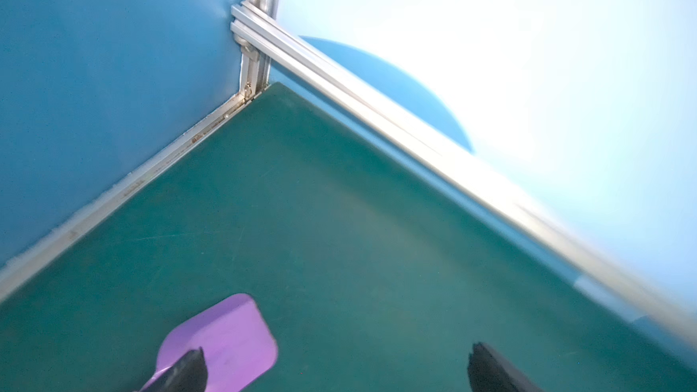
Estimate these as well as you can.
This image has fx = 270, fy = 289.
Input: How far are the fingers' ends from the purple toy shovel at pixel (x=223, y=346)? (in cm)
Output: 17.4 cm
